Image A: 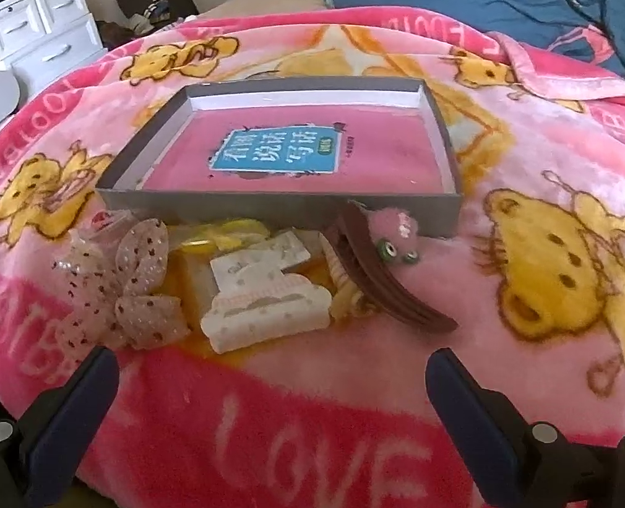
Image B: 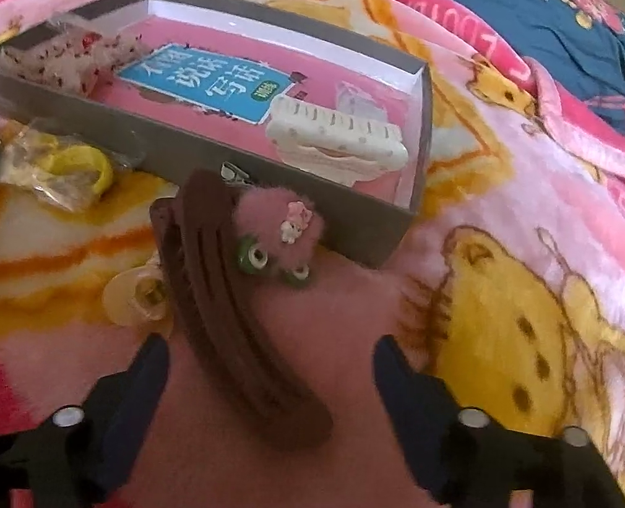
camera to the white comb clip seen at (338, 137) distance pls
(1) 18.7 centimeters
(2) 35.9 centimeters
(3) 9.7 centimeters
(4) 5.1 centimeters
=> 1
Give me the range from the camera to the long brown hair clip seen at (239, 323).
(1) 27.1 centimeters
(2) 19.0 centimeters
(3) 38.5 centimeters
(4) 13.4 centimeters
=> 4
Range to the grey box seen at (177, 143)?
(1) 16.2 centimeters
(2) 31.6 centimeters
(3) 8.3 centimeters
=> 1
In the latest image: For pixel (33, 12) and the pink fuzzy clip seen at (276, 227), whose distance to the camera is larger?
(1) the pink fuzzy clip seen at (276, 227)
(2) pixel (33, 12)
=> 2
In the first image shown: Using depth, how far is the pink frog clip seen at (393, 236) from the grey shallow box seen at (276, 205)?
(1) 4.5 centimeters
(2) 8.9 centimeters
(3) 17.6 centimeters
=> 2
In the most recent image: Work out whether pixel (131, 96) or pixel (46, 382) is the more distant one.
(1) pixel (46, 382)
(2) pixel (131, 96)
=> 2
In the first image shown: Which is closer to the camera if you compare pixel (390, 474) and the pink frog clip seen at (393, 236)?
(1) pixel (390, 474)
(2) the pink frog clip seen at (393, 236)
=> 1
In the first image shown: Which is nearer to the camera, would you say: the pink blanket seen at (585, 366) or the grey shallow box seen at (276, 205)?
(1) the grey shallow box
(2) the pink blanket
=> 2
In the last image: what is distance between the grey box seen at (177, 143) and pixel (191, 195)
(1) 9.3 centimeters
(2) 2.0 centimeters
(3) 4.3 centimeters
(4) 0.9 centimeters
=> 3
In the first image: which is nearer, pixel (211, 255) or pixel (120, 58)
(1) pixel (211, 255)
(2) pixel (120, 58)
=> 1
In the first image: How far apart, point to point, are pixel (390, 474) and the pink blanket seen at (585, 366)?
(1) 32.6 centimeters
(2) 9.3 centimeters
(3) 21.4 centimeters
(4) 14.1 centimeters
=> 4
